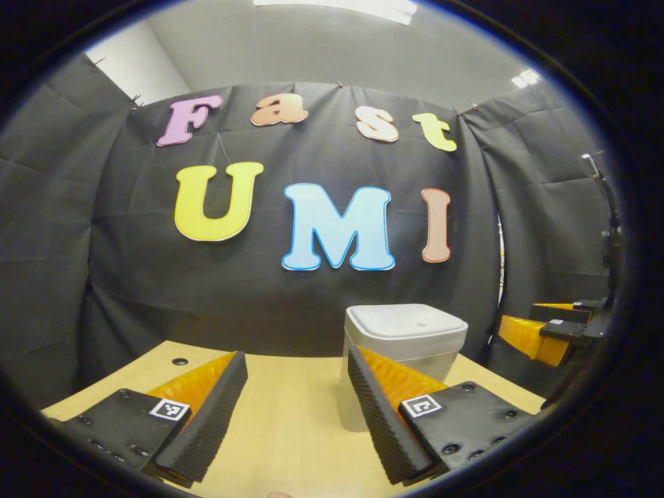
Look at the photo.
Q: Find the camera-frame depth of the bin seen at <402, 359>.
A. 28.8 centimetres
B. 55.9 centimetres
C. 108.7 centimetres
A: A. 28.8 centimetres
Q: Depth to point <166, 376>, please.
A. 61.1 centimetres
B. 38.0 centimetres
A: B. 38.0 centimetres
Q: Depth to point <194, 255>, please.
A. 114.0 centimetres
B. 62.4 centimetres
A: B. 62.4 centimetres
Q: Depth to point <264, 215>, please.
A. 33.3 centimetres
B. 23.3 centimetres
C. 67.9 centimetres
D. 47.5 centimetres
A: C. 67.9 centimetres
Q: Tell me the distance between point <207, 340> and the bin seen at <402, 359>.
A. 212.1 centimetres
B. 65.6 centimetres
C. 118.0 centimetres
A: B. 65.6 centimetres
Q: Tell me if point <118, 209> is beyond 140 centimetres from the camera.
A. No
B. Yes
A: A. No
